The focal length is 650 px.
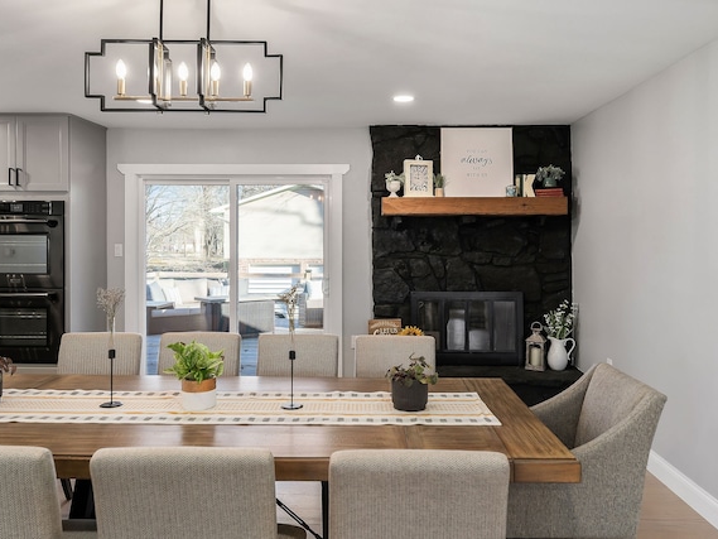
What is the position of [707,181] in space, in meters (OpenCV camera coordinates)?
(1.72, -0.44, 3.25)

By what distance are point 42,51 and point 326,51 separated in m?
1.45

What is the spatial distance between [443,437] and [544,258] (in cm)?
352

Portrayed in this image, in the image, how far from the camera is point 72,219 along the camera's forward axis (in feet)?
15.8

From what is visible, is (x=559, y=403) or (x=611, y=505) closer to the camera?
(x=611, y=505)

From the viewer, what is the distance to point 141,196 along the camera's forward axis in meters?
5.42

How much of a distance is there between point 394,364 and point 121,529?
1820 millimetres

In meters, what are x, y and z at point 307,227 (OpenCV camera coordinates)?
(-0.44, -0.35, 5.46)

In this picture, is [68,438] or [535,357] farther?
[535,357]

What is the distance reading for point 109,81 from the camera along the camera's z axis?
2502 millimetres

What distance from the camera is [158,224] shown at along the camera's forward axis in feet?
18.0

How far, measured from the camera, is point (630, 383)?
2.31 m

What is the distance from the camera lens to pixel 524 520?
2047mm

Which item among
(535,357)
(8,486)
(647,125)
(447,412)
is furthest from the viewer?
(535,357)

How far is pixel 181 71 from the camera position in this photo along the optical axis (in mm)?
2377

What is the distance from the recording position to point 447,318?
5.29 meters

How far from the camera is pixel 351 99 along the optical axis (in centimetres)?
432

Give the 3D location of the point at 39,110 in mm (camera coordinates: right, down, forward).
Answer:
(-2293, -1142, 4622)

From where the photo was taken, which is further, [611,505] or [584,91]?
[584,91]

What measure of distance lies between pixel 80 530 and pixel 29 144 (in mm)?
3612

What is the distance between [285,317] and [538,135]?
255 cm

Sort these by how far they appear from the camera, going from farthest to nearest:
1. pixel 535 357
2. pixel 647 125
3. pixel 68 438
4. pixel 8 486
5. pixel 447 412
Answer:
pixel 535 357 > pixel 647 125 > pixel 447 412 > pixel 68 438 > pixel 8 486

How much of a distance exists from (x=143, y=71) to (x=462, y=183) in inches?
117
